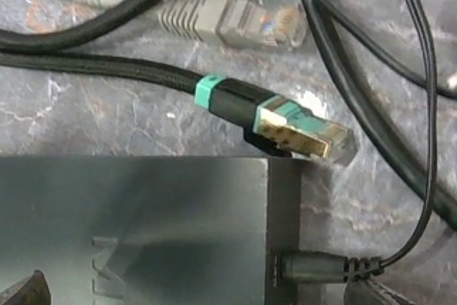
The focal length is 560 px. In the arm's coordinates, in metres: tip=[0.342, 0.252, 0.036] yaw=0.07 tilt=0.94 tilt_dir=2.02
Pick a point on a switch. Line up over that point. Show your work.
Switch: at (137, 300)
Spot straight below the gripper: (197, 292)
Error right in the picture: about -0.019 m
Error up in the picture: about -0.004 m
Picture right, in the arm's axes = (cos(yaw), sin(yaw)) = (cos(0.07), sin(0.07)) = (0.998, 0.070)
Picture up, in the arm's axes = (-sin(yaw), cos(yaw)) = (-0.070, 0.998)
Move = error right * picture right + error up * picture up = -0.019 * (0.998, 0.070) + (-0.004) * (-0.070, 0.998) = (-0.019, -0.005) m
New position = tip + move = (0.342, 0.252) + (-0.019, -0.005) = (0.323, 0.247) m
Distance to move = sqrt((-0.019)^2 + (-0.005)^2) = 0.01965 m
Lined up before the move (within 0.02 m)? 0.01965 < 0.02, so yes
